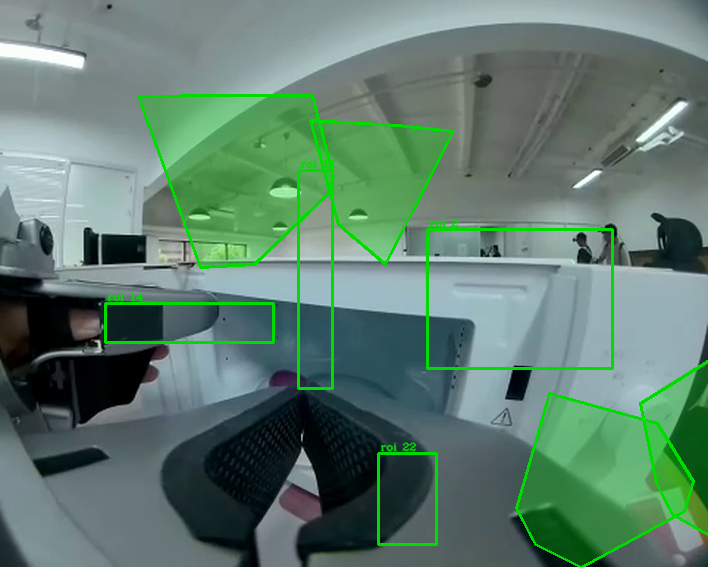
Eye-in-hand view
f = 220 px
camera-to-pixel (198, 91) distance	1.51 m
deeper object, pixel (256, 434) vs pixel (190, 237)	pixel (190, 237)
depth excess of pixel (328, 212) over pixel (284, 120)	2.89 m
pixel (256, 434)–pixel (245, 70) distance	2.27 m
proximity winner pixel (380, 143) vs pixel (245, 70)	pixel (245, 70)
